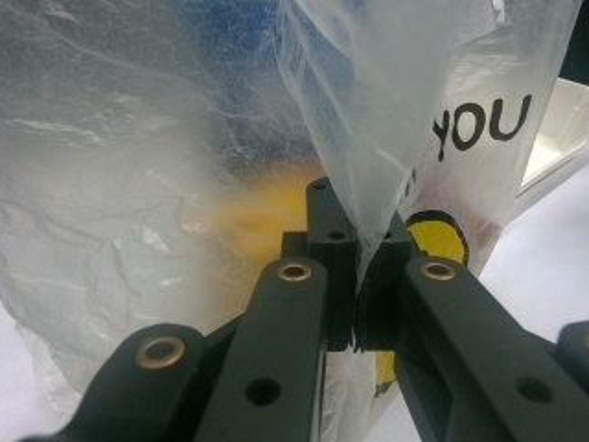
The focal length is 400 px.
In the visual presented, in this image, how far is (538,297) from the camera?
30.4cm

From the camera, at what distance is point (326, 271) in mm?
79

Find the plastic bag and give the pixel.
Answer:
(153, 157)

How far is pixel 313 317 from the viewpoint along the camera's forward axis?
0.07 meters

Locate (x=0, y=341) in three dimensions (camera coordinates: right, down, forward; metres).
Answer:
(-0.181, 0.074, 0.254)

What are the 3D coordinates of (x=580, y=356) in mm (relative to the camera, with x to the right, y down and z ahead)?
(42, 20, 56)

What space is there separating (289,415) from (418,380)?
0.04 m

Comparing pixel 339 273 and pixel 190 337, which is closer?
pixel 190 337

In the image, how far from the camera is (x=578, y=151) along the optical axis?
0.51 meters

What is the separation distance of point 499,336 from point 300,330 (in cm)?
3.1

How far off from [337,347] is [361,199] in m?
0.03

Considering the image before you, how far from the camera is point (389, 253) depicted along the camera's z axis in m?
0.09

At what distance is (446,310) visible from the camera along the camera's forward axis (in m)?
0.07

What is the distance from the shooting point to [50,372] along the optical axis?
226 mm

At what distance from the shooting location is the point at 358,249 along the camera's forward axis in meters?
0.09

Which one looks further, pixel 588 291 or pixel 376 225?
pixel 588 291

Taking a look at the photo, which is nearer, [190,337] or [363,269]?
[190,337]
